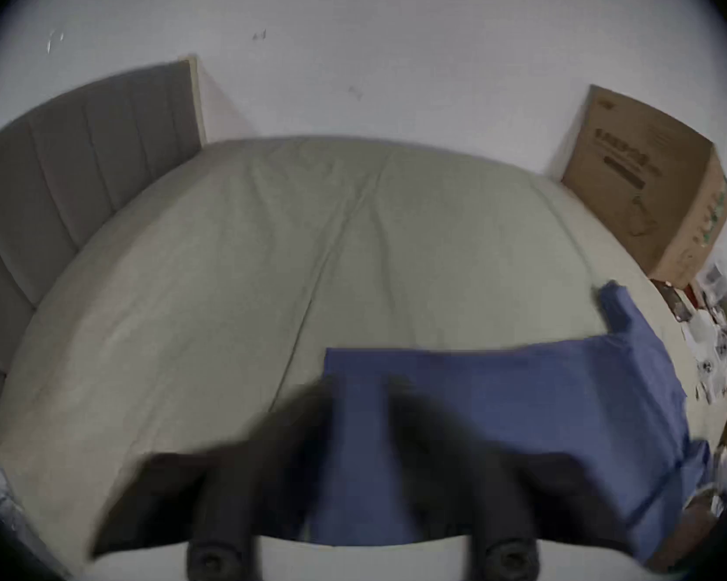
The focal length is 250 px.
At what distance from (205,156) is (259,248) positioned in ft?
1.78

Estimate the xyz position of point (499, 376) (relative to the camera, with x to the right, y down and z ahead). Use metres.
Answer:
(0.134, 0.087, 0.215)

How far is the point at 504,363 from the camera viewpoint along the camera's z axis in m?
0.23

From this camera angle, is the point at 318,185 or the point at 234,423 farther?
the point at 318,185

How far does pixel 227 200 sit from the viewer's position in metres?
0.39

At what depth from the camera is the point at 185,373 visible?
18.7 cm

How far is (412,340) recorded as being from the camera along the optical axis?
0.783 ft

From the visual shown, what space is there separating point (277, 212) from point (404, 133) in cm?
62.5

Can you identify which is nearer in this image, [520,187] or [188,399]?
[188,399]

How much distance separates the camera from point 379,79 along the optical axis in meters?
0.60

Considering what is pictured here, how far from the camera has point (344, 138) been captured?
70.2cm

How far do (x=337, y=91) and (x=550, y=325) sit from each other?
2.793 feet

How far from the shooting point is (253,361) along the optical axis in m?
0.21

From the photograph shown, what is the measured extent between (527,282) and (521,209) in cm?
27.8

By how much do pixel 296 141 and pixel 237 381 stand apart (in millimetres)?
712

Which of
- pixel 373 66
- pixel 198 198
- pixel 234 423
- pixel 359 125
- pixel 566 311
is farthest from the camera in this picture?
pixel 359 125

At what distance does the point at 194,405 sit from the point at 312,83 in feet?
2.91

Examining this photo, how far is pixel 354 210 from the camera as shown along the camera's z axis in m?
0.39

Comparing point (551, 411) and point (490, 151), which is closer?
point (551, 411)

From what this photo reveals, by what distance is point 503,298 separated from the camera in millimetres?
287

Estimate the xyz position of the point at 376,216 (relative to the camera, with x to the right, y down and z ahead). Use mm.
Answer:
(21, -118, 383)

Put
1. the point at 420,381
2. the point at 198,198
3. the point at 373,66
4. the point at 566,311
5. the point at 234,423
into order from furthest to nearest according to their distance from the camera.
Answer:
the point at 373,66 > the point at 198,198 > the point at 566,311 > the point at 420,381 > the point at 234,423

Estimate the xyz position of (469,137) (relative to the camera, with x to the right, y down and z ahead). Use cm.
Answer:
(38.7, -54.8, 73.4)
